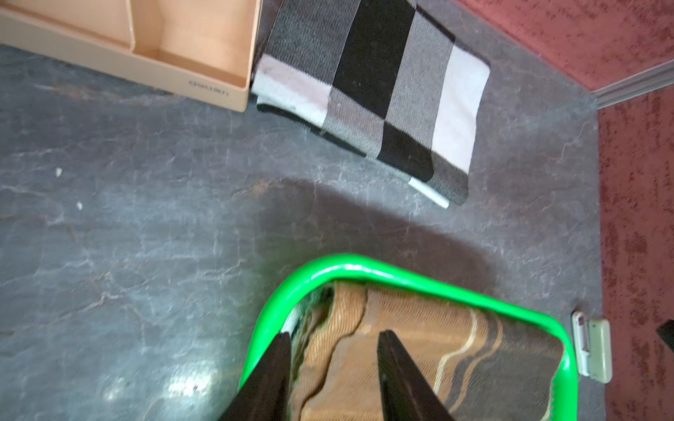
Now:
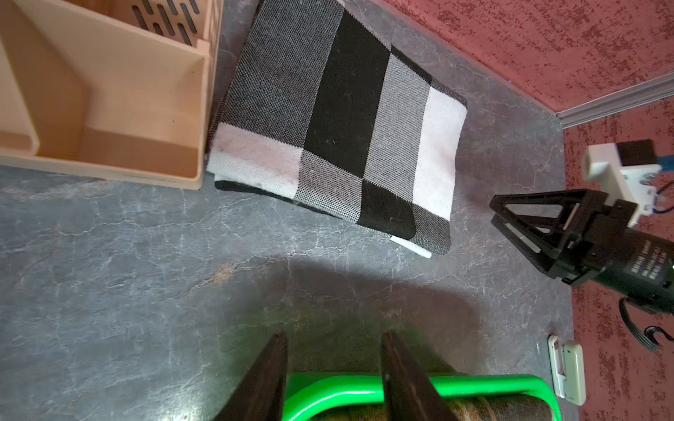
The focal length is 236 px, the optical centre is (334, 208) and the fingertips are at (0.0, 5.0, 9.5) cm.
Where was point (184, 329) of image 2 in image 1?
[226, 226]
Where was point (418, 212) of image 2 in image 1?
[436, 158]
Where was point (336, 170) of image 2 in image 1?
[360, 108]
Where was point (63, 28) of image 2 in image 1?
out of view
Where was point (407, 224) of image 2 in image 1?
[425, 166]
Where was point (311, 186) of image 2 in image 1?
[337, 117]
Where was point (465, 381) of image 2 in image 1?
[475, 294]
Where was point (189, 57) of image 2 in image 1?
out of view
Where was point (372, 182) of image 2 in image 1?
[393, 125]
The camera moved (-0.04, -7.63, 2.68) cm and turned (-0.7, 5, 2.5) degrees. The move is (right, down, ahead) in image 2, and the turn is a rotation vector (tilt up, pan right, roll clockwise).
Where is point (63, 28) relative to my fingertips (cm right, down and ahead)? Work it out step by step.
In image 1: out of view, so can't triangulate
Depth ~ 12.0 cm
Right of the camera ~ -13.9 cm
Down from the camera ~ -8.6 cm
From the fingertips = (right, down, depth) - fingertips = (-13.9, -8.6, 12.0) - (0.0, 5.0, 9.5) = (-13.9, -13.6, 2.5) cm
Between the fingers? no
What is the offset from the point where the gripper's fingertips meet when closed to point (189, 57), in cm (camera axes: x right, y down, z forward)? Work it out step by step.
In image 1: out of view, so can't triangulate
Depth ~ 13.6 cm
Right of the camera ~ -8.4 cm
Down from the camera ~ -8.2 cm
From the fingertips = (right, down, depth) - fingertips = (-8.4, -8.2, 13.6) - (0.0, 5.0, 9.5) = (-8.4, -13.2, 4.1) cm
Between the fingers? no
